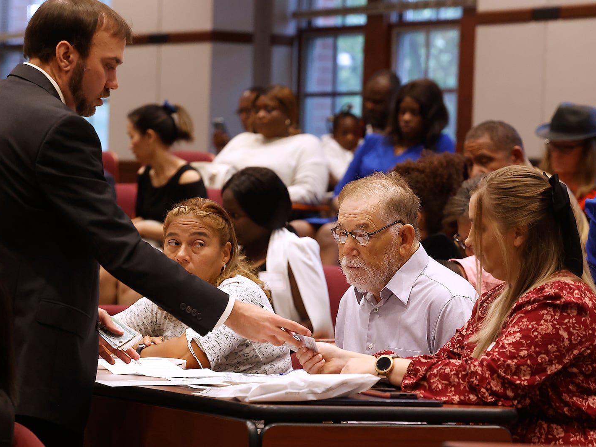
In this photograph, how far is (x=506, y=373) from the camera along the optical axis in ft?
11.7

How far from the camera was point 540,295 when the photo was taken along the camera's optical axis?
3.67 m

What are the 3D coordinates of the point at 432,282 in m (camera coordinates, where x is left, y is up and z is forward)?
(-0.40, -0.18, 4.98)

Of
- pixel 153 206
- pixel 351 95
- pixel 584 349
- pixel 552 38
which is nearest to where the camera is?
pixel 584 349

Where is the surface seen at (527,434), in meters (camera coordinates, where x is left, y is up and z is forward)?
(-0.51, -0.47, 3.69)

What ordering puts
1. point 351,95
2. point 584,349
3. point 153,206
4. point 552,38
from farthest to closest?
point 351,95 → point 552,38 → point 153,206 → point 584,349

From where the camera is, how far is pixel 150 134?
10750 mm

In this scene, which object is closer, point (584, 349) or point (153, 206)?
point (584, 349)

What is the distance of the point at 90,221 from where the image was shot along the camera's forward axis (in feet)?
12.5

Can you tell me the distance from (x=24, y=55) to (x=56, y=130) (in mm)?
527

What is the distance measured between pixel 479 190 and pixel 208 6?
13.3 meters

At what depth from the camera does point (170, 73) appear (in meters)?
17.6

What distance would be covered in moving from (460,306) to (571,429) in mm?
1286

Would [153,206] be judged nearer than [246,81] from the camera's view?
Yes

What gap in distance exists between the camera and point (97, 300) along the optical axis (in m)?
4.16

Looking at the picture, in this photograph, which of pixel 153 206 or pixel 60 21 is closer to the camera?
pixel 60 21

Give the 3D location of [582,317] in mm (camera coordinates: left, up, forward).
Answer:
(-619, -205, 3608)

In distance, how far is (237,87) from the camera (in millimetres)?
17422

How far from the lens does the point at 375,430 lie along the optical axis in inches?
142

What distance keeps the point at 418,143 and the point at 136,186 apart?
3.11m

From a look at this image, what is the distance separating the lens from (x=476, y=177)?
6.76 meters

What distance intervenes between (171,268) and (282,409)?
0.59 metres

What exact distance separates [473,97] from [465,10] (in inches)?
66.0
